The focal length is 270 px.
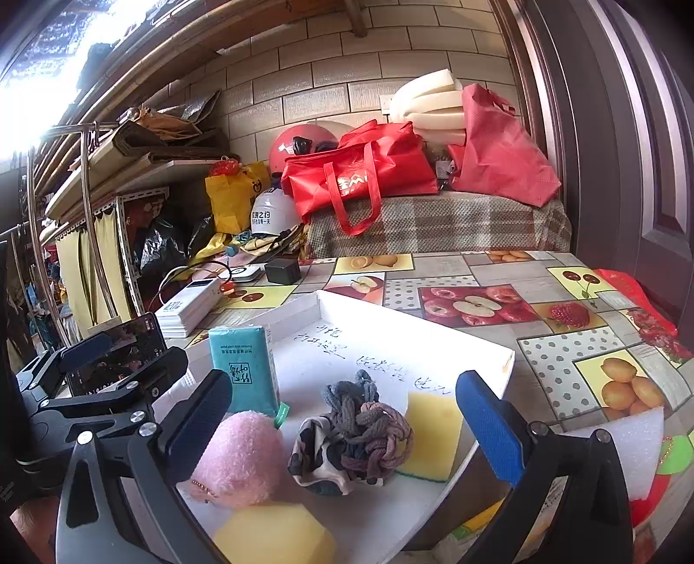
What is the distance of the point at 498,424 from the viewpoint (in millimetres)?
70

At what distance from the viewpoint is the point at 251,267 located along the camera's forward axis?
0.569 meters

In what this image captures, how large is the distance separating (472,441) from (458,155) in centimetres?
75.6

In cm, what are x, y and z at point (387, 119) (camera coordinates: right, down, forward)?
(16.3, -64.8, 83.4)

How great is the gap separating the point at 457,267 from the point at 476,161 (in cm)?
30.6

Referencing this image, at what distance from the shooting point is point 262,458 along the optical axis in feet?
0.399

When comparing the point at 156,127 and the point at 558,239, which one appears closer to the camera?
the point at 558,239

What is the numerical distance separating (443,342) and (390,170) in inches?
19.49

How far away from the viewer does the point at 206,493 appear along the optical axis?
0.103 metres

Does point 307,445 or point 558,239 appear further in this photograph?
point 558,239

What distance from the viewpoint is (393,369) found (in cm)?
24.7

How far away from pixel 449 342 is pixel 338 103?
0.997 meters

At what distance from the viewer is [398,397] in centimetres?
21.2

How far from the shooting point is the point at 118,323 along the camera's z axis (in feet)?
0.793

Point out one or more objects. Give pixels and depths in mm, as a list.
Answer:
- pink plush (239, 456): 116 mm
- teal tissue pack (245, 369): 191 mm
- white tray (428, 345): 237 mm

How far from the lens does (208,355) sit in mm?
254

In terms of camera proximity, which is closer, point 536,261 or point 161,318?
point 161,318

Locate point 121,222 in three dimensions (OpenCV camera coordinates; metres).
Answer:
(-0.855, -0.276, 0.739)
